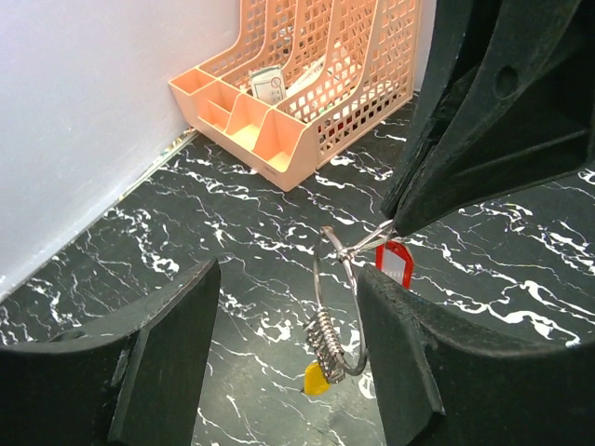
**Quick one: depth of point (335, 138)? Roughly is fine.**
Somewhere near 24 in.

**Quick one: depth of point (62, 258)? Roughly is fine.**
Somewhere near 22 in.

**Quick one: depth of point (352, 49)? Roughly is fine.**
Somewhere near 24 in.

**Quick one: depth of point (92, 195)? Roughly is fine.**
Somewhere near 24 in.

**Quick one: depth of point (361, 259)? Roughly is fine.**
Somewhere near 19 in.

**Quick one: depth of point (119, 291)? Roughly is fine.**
Somewhere near 20 in.

